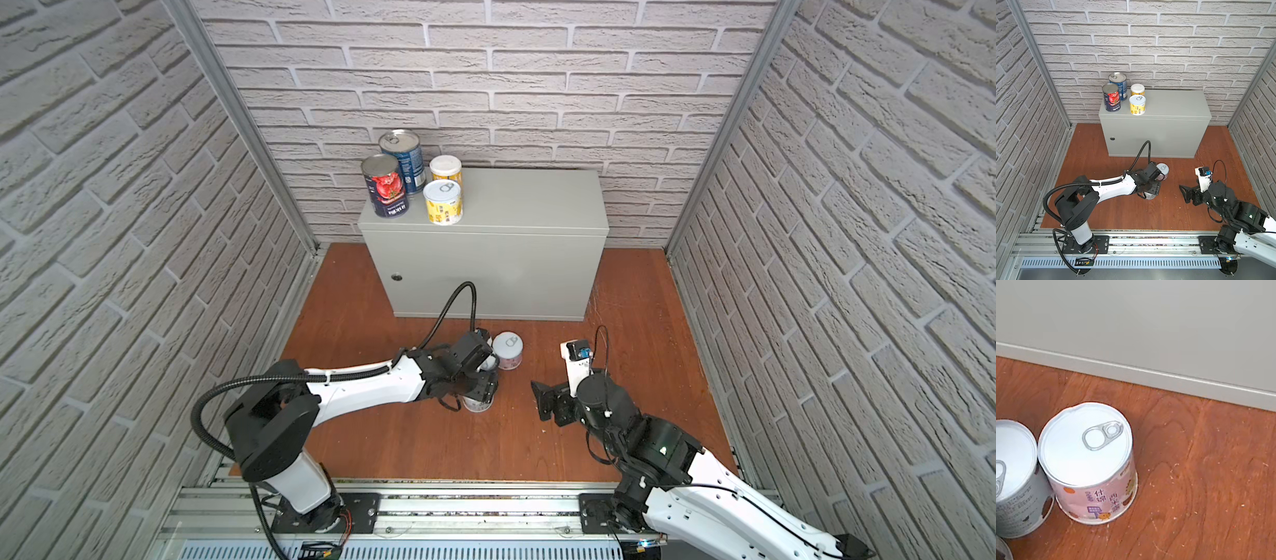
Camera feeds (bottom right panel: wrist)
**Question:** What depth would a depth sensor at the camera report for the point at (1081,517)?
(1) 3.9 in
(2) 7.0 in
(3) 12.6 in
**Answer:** (3)

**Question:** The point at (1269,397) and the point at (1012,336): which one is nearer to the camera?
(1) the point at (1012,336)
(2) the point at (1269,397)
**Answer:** (2)

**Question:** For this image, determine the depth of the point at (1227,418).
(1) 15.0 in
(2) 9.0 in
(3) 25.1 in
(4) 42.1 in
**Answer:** (1)

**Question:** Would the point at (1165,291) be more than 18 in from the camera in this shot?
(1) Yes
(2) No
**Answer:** (2)

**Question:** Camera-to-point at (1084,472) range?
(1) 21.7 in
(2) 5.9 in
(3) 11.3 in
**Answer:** (3)

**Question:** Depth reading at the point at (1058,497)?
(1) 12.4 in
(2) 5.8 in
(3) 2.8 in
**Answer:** (1)

